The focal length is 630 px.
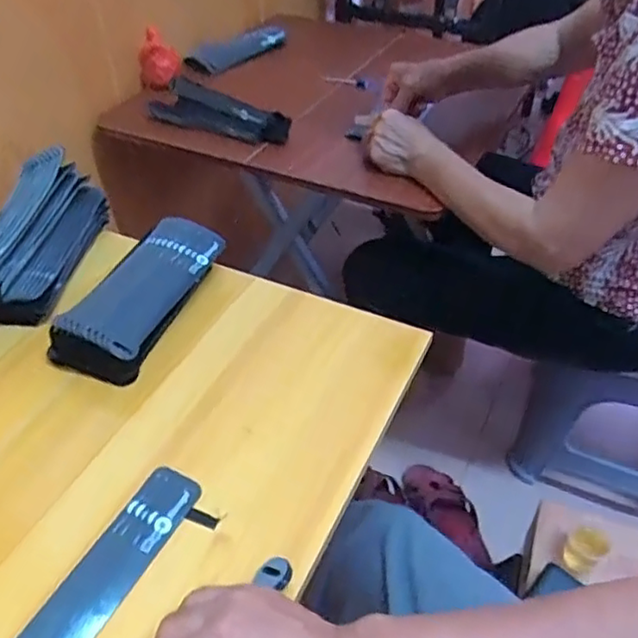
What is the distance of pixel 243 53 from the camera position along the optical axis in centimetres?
117.2

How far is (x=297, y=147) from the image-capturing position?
34.99 inches

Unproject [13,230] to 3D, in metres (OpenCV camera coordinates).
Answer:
(-0.320, -0.093, 0.660)

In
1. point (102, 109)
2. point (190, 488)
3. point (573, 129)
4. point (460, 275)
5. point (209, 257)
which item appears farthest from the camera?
point (102, 109)

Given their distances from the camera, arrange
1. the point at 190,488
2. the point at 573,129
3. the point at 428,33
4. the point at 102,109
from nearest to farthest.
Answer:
the point at 190,488 < the point at 573,129 < the point at 102,109 < the point at 428,33

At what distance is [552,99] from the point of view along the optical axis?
1.89 metres

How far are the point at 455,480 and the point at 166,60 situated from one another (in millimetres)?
863

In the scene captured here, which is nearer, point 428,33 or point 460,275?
point 460,275

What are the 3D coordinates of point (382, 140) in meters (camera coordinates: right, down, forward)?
(0.081, -0.229, 0.806)

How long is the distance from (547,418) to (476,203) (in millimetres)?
441

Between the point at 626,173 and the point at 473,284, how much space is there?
278mm

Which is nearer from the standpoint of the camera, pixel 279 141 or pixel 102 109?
pixel 279 141

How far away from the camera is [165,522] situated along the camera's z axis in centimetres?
49.8

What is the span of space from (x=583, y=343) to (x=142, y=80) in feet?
2.64

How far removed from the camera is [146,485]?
0.52 meters

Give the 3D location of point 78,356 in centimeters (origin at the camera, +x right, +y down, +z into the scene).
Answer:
(-23.1, 3.6, 60.6)

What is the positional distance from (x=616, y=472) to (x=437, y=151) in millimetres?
602

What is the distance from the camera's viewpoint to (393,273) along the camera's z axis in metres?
0.91

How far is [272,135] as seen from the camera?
0.88m

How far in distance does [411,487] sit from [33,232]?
71.1 centimetres

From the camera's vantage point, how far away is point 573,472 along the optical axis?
1.05 meters

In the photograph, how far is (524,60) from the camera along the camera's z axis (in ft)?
2.93

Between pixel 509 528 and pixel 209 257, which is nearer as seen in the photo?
pixel 209 257
